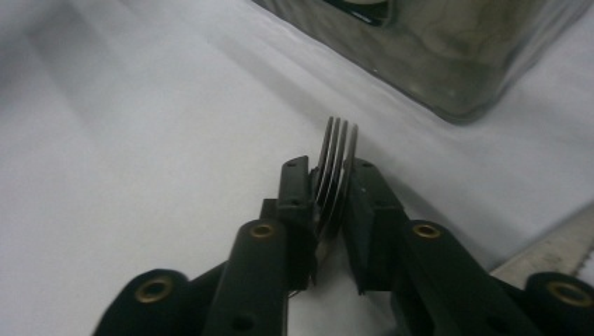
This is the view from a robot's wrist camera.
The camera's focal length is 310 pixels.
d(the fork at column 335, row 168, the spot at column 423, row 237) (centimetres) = 3.7
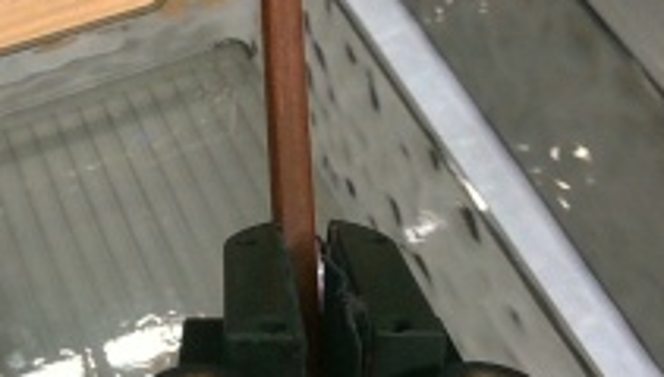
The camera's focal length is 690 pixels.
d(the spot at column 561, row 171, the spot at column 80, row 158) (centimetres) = 18.4
